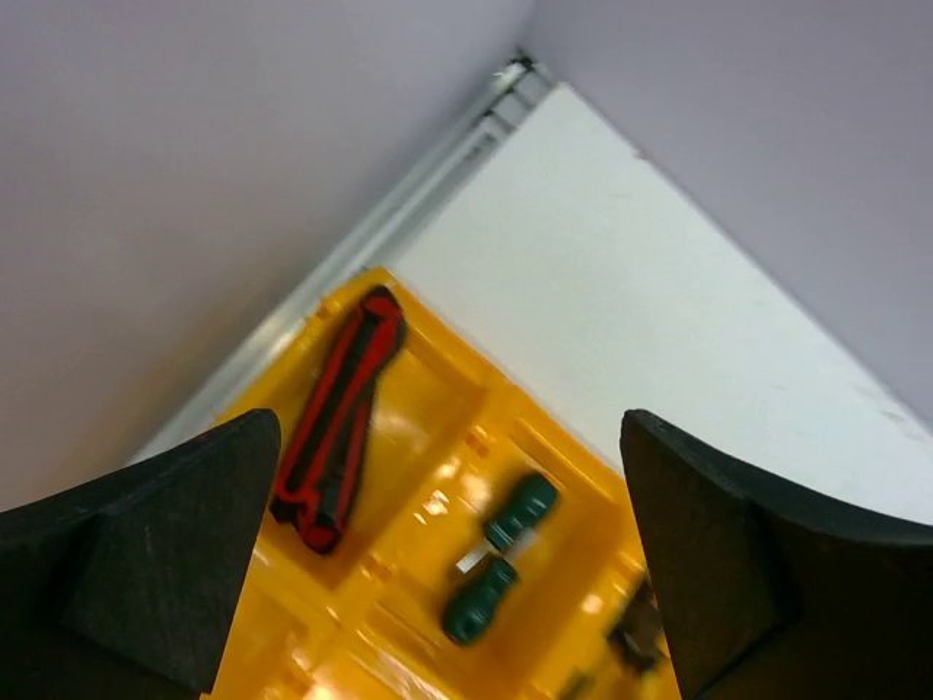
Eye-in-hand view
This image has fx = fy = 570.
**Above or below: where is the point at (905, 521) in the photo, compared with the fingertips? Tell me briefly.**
In the photo, the point at (905, 521) is below the fingertips.

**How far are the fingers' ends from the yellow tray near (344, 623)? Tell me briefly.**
About 21 cm straight-line.

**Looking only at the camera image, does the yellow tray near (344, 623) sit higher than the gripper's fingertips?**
No.

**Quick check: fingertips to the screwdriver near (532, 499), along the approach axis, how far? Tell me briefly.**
9 cm from the fingertips.

